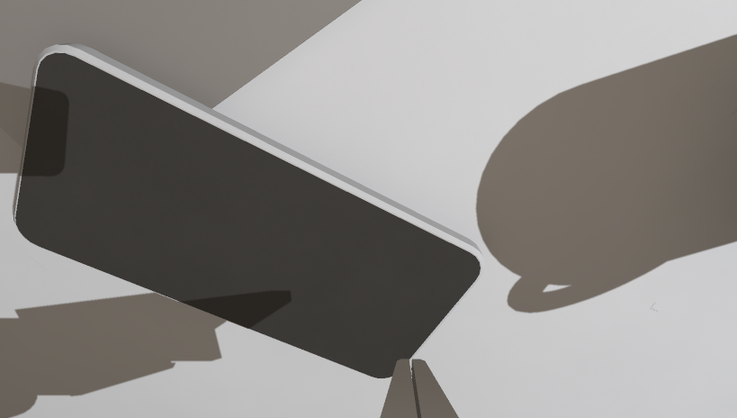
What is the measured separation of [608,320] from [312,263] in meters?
0.13

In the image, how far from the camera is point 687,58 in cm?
12.0

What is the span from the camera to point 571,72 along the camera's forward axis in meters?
0.12

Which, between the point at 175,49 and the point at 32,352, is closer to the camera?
the point at 175,49

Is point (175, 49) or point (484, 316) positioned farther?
point (484, 316)

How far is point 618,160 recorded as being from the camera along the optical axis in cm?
13.5

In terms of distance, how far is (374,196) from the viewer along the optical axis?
0.13 metres

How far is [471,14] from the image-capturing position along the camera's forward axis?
0.12 meters

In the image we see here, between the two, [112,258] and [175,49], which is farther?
[112,258]

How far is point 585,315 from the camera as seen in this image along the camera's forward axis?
16.6cm

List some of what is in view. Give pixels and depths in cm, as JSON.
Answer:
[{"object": "phone", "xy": [229, 218], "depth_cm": 13.2}]

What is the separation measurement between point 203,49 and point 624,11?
123 millimetres

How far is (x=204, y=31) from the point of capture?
114 mm

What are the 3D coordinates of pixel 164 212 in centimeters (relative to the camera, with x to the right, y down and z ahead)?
(-6.9, 0.1, 13.1)

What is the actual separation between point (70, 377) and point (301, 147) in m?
0.16

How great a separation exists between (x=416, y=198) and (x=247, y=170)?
0.193 feet

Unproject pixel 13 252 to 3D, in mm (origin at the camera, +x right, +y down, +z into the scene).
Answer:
(-139, 17, 152)

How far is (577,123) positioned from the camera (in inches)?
5.08
